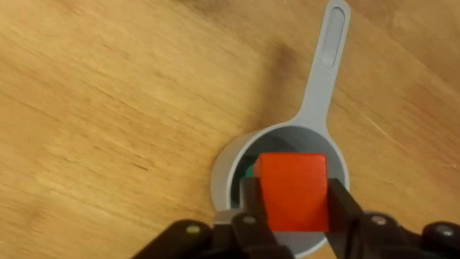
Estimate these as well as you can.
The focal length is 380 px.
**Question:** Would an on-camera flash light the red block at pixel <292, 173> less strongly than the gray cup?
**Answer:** no

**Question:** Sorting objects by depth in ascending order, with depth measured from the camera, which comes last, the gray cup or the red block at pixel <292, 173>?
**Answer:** the gray cup

